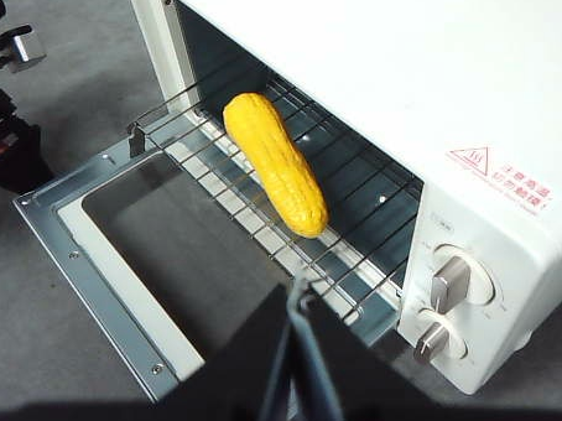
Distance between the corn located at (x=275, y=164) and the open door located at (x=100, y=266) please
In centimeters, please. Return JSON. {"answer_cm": 18.8}
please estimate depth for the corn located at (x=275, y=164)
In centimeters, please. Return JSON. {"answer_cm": 39.1}
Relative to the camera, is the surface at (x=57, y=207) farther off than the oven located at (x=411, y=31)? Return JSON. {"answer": true}
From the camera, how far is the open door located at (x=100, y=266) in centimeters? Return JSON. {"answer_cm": 47.7}
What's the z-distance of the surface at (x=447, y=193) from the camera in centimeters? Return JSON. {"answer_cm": 25.9}
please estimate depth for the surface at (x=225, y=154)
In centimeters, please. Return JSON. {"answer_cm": 52.8}
